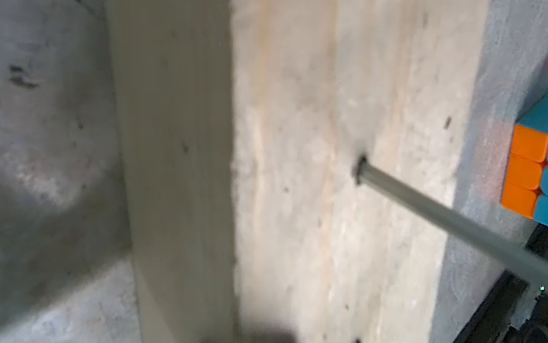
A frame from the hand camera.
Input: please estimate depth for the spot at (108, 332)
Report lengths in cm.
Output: 11.6
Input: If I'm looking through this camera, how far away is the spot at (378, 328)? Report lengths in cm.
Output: 12.2
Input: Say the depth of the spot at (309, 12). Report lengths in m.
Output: 0.065
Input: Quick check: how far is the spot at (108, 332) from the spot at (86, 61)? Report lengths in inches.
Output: 2.4
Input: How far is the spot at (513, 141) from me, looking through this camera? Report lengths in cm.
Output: 27.9
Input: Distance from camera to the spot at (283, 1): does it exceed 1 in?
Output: Yes.
